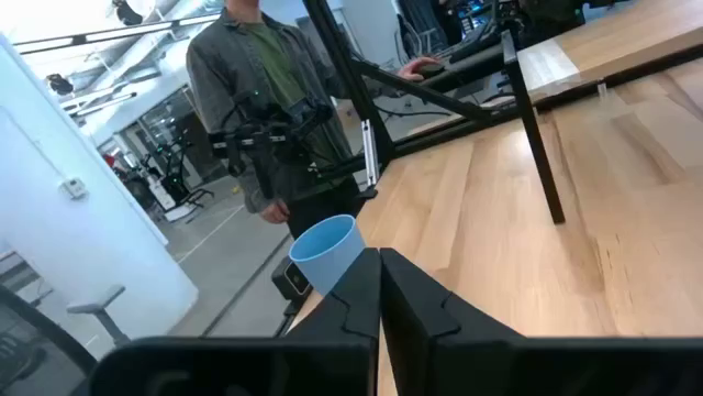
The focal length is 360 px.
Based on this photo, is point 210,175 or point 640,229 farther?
point 210,175

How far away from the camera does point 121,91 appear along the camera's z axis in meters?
4.053

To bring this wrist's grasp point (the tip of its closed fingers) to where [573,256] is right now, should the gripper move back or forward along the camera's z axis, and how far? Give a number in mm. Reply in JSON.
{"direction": "forward", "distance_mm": 213}

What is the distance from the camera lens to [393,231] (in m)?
0.520

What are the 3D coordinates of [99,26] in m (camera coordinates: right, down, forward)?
(-2.396, -1.661, 3.388)

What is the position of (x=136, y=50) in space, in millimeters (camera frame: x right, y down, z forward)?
(-2421, -1711, 4035)

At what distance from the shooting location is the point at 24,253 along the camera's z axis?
5.949 feet

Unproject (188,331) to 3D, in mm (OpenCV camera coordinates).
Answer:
(-1006, 834, 2227)

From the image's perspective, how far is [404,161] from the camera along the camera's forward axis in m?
0.789

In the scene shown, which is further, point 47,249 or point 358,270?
point 47,249

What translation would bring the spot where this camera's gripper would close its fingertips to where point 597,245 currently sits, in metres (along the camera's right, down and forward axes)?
(0.216, 0.024, 0.211)

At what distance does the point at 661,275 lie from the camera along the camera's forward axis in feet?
0.876

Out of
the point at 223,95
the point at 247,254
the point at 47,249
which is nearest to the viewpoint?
the point at 223,95

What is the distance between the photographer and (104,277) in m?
2.083

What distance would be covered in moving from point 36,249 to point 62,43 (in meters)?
2.200

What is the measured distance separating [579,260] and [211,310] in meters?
2.412

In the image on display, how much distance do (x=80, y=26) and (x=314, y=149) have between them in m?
3.600

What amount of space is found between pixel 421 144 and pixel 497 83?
415mm

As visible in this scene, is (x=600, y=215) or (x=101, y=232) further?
(x=101, y=232)

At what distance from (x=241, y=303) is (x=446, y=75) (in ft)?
6.045

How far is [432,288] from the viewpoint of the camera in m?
0.077

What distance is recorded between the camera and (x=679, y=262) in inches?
10.61

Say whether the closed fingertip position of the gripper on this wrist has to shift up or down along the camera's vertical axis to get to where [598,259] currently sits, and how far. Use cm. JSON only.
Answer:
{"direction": "down", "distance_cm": 3.4}

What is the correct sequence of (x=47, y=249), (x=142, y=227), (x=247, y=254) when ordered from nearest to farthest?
(x=47, y=249) → (x=142, y=227) → (x=247, y=254)

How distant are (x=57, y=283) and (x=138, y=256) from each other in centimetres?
44.6

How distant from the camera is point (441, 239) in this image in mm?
447

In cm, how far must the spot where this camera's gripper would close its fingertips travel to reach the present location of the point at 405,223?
42.3
